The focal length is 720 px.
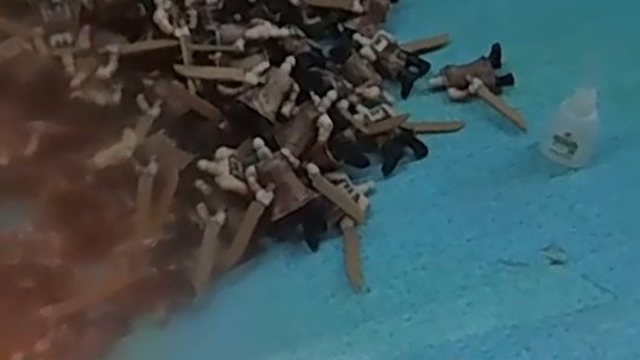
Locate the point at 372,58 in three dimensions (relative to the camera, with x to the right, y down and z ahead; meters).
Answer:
(0.040, -0.091, 0.532)

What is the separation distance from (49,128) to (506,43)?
340 mm

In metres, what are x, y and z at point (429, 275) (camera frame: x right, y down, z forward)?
(0.069, 0.059, 0.449)

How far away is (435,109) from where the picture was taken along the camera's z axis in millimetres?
528

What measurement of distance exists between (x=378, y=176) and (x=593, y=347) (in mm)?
173

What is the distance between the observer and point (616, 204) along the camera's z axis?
18.74 inches

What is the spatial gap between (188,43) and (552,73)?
0.28 m

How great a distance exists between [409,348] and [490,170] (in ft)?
0.48

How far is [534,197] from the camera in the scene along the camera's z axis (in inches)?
18.98

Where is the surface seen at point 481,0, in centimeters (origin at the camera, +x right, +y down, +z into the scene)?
(14.2, -15.7, 61.3)

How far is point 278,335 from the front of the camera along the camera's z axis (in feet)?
1.40

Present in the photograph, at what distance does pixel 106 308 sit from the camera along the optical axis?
0.42 metres

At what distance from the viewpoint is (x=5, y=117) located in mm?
451

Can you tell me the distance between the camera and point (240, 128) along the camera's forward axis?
0.47 meters

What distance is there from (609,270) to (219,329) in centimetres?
24.5

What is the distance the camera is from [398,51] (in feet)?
1.75

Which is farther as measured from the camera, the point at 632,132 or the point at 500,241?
the point at 632,132

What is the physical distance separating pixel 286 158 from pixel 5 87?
17.9 centimetres

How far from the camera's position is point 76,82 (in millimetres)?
473
